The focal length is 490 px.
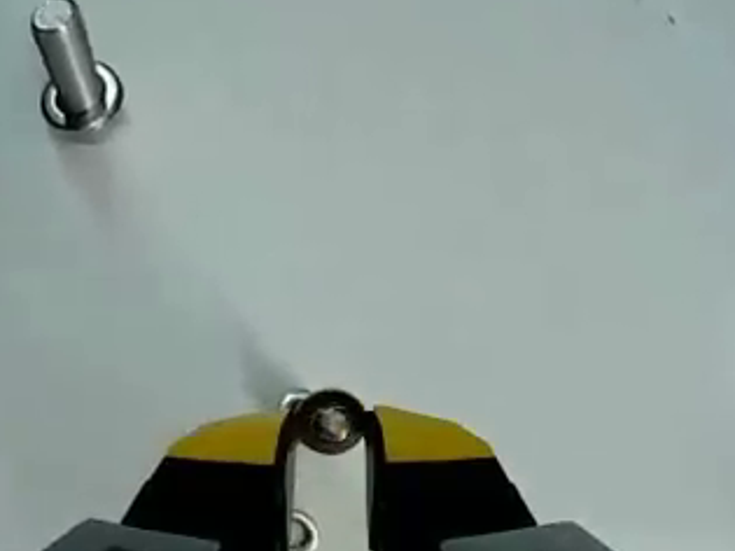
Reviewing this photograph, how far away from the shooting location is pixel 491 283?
216 millimetres

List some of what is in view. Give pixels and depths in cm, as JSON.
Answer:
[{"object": "white tabletop", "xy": [505, 54], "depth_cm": 26.1}, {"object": "washer", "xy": [330, 423], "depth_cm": 12.9}, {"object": "threaded stud", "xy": [66, 61], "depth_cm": 14.0}]

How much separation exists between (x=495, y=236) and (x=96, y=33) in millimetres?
219

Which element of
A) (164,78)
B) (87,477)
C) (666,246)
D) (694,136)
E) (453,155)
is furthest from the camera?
(694,136)

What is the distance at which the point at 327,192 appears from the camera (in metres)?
0.206

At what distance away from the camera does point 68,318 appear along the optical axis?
0.536 ft

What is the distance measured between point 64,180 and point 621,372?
0.274m

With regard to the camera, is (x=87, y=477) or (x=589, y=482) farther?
(x=589, y=482)

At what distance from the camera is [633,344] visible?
0.230 m

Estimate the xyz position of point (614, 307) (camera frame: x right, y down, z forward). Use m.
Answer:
(0.127, 0.020, 0.233)

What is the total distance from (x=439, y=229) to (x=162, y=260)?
11.8 centimetres

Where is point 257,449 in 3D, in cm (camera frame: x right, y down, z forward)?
(-2.0, 3.4, 9.0)

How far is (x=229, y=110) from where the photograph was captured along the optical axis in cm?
20.4

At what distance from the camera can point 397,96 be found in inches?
9.06

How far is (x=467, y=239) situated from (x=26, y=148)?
0.202m

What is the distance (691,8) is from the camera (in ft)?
1.231

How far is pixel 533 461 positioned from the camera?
19.9cm

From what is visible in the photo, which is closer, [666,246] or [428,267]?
[428,267]
